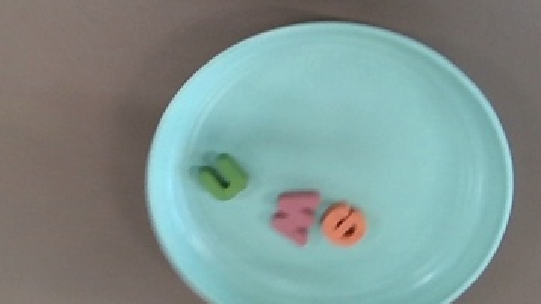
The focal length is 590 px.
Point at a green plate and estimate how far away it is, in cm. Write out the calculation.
Pixel: (331, 180)
Opposite edges: (145, 183), (513, 183)
Apparent span = 513 − 145 = 368 px
Actual span ≈ 19.8 cm
Depth = focal length × actual span / apparent span = 590 × 19.8 / 368 = 31.7 cm
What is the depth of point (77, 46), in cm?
34.0
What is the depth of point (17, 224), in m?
0.396
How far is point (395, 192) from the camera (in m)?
0.339
